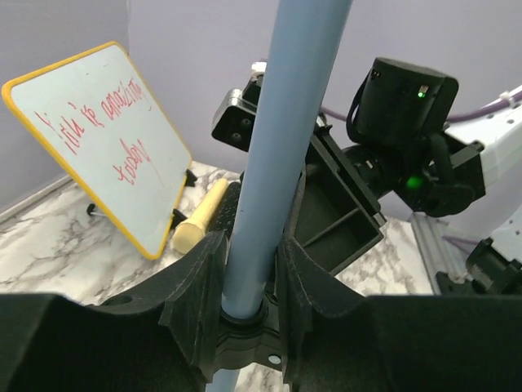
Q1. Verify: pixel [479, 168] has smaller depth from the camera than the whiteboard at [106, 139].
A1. Yes.

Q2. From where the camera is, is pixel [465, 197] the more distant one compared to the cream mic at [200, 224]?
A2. No.

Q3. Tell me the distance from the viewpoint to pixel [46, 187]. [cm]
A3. 58.4 centimeters.

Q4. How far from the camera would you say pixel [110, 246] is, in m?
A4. 0.499 meters.

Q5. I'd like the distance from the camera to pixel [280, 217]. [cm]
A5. 12.3 centimeters.

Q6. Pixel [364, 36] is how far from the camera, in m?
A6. 0.613 meters.

